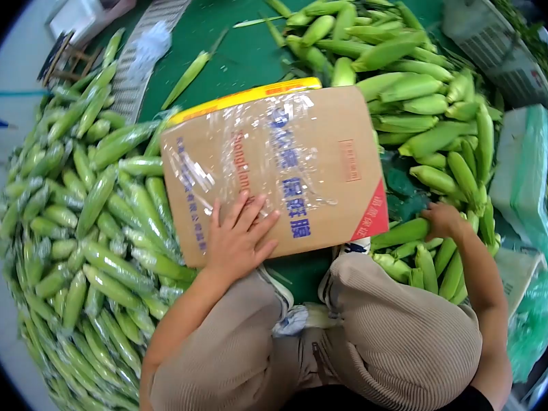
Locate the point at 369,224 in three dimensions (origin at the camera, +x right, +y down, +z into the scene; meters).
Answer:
(0.184, 0.036, 0.376)

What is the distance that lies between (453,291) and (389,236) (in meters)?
0.294

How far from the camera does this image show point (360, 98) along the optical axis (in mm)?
347

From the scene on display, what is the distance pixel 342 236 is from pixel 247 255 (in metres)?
0.179

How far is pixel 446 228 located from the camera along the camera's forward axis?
1.309 feet

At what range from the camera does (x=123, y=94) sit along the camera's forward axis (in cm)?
56.4

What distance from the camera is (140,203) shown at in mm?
478

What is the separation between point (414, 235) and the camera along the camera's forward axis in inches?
20.72

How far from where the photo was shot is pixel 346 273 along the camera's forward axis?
0.356 metres

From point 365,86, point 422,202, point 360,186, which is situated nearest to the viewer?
point 360,186

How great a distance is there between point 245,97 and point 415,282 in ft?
2.174

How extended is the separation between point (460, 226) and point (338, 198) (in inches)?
13.01

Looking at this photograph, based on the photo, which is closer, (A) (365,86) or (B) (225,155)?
(B) (225,155)

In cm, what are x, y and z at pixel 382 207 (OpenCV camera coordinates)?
(20.8, 0.4, 36.7)

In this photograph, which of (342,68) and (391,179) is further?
(391,179)

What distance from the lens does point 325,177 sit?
371 millimetres

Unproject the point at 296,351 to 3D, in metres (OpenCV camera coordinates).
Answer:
(0.047, 0.322, 0.380)

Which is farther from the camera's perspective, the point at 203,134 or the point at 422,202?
the point at 422,202

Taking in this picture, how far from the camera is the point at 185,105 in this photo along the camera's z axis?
56.6 centimetres

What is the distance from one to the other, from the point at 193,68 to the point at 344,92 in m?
0.483

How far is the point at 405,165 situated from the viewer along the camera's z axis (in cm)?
54.5

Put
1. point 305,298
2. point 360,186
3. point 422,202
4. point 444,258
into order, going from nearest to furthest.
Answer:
1. point 360,186
2. point 444,258
3. point 422,202
4. point 305,298

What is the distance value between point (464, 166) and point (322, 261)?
0.509 meters
